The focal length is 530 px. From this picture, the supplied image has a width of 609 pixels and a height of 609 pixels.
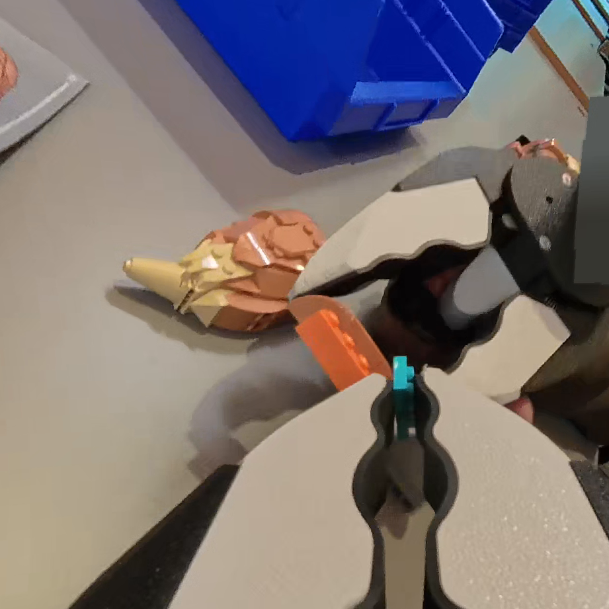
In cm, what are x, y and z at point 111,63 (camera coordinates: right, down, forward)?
(-8.6, -10.8, 31.6)

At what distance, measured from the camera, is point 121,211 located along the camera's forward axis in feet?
0.850

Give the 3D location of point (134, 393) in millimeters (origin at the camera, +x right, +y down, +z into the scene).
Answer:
(-59, 36, 208)

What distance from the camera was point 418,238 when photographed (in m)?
0.197

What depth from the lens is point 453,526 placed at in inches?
2.91

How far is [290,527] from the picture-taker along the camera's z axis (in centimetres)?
7.9

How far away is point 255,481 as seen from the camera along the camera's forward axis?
91 mm

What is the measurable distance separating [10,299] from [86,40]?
163mm

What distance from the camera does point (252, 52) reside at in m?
0.362

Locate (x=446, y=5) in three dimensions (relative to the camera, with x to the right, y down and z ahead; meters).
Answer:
(0.122, -0.230, 0.474)

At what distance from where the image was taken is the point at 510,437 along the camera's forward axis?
9.2 centimetres

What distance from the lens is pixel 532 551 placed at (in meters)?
0.067

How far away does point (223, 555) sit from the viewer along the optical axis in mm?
75
